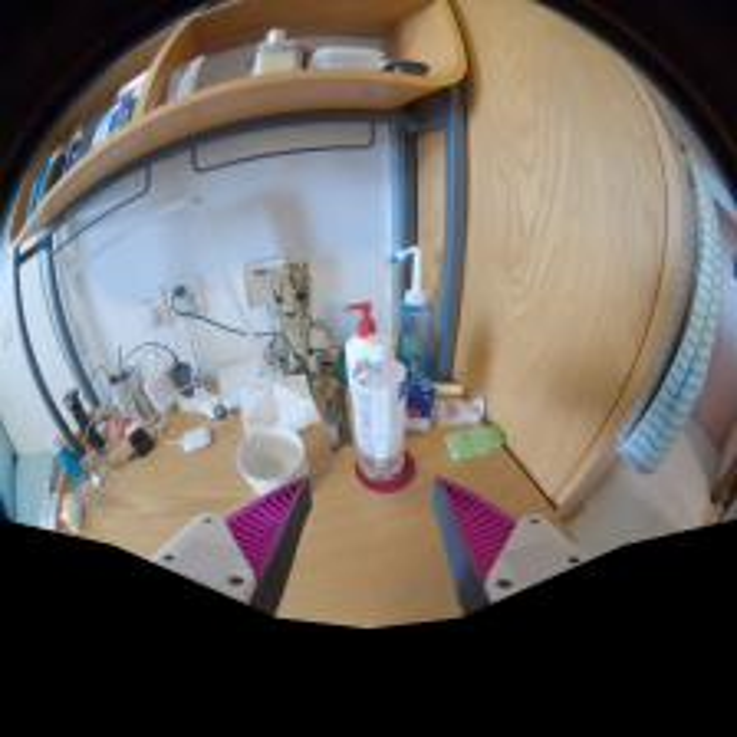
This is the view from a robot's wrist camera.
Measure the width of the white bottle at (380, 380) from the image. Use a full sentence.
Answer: Side to side, the width of the white bottle at (380, 380) is about 4.7 cm.
